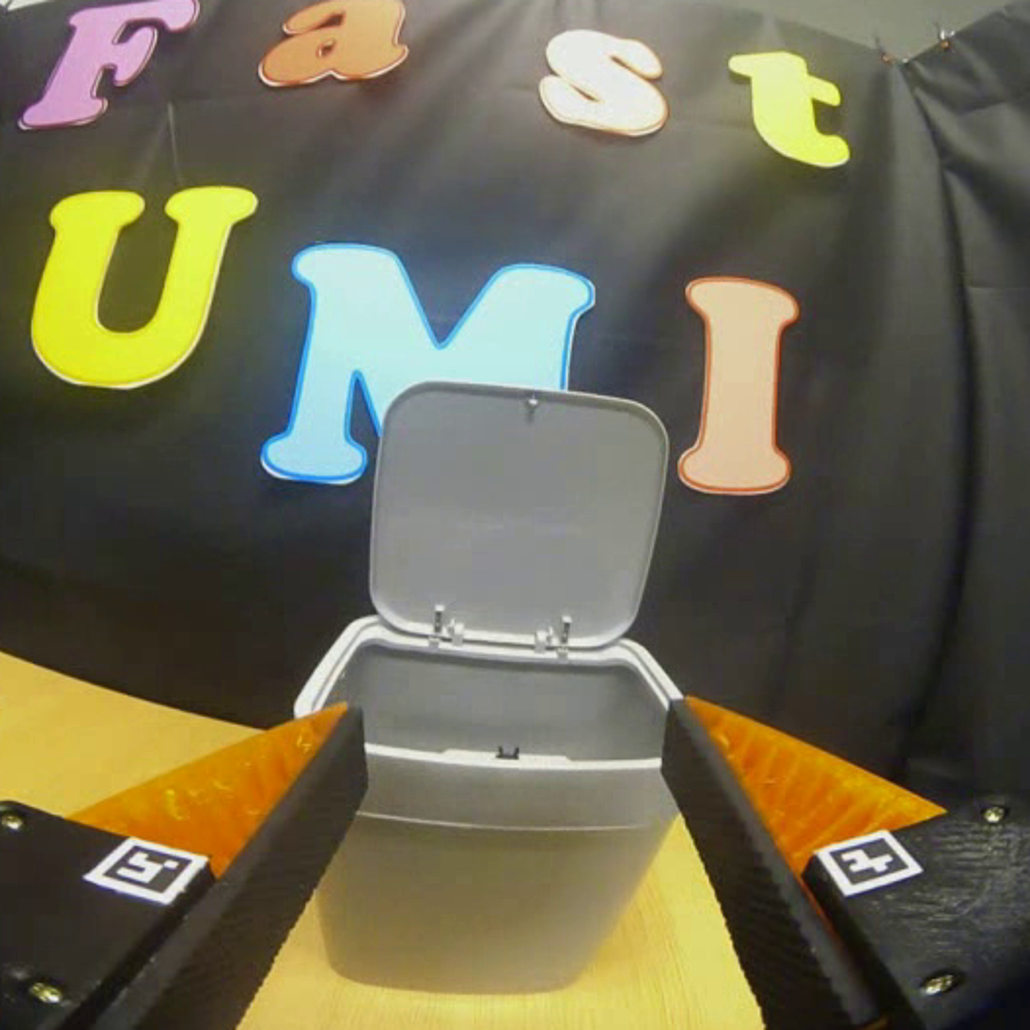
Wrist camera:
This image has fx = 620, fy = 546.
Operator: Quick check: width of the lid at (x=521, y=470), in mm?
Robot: roughly 194 mm
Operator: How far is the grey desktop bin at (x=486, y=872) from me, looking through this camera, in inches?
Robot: It's about 9.1 in away.
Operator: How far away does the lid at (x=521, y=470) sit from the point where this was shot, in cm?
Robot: Maybe 40.7 cm.
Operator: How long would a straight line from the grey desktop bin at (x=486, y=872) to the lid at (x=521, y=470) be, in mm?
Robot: Around 276 mm, point to point.
